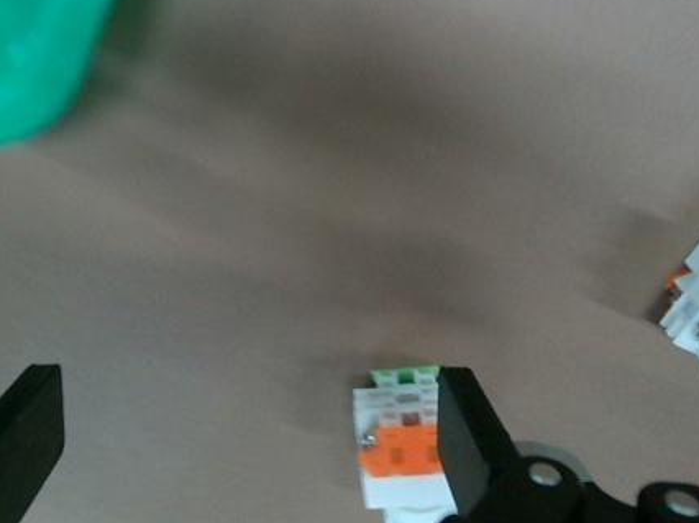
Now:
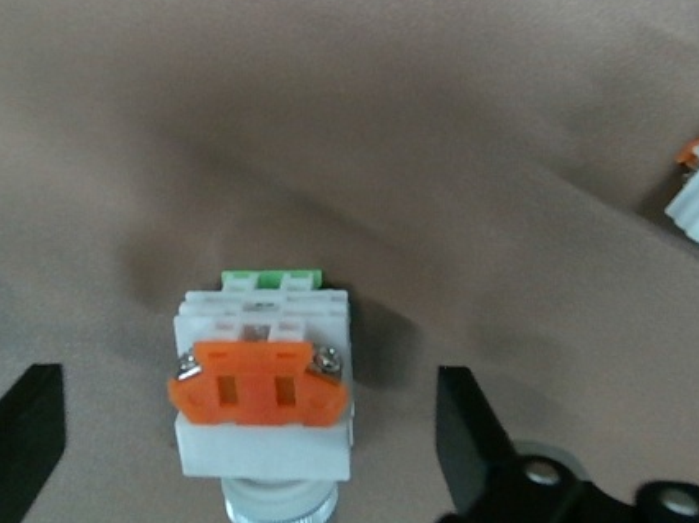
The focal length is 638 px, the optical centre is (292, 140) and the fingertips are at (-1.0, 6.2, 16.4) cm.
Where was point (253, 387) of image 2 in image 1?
[413, 452]
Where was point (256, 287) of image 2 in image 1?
[399, 382]
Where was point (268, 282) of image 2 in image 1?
[405, 378]
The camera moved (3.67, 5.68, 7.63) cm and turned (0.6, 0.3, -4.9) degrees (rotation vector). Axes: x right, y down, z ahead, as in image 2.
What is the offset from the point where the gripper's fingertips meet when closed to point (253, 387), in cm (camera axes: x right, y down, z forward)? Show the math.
Match in image 1: (413, 452)
Lens distortion: small
Corrected for the turn = (413, 452) rotated by (-0.6, -0.3, 4.9) degrees = (383, 469)
Shift in x = 383 − 253 = 130 px
Pixels from centre = 383 − 292 = 91 px
Depth = (focal length × move right − pixels from centre × move ahead) / shift = (638 × 3.67 − 91 × 7.63) / 130 = (2341.46 − 694.33) / 130 = 1647.13 / 130 = 12.7 cm
Right of the camera = (x − centre x) × depth / focal length = (253 − 292) × 12.7 / 638 = -0.8 cm
Down from the camera = (y − centre y) × depth / focal length = (387 − 140) × 12.7 / 638 = 4.9 cm
From the fingertips = (right, down, depth) − fingertips = (-0.8, 4.9, 12.7) − (-1.0, 6.2, 16.4) = (0.2, -1.3, -3.7) cm
Between the fingers? maybe
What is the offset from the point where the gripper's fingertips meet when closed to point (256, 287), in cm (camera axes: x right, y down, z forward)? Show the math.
Match in image 1: (399, 382)
Lens distortion: small
Corrected for the turn = (399, 382) rotated by (-0.6, -0.3, 4.9) degrees = (375, 398)
Shift in x = 375 − 256 = 119 px
Pixels from centre = 375 − 292 = 83 px
Depth = (focal length × move right − pixels from centre × move ahead) / shift = (638 × 3.67 − 83 × 7.63) / 119 = (2341.46 − 633.29) / 119 = 1708.17 / 119 = 14.4 cm
Right of the camera = (x − centre x) × depth / focal length = (256 − 292) × 14.4 / 638 = -0.8 cm
Down from the camera = (y − centre y) × depth / focal length = (287 − 140) × 14.4 / 638 = 3.3 cm
From the fingertips = (right, down, depth) − fingertips = (-0.8, 3.3, 14.4) − (-1.0, 6.2, 16.4) = (0.2, -2.9, -2.0) cm
Between the fingers? no
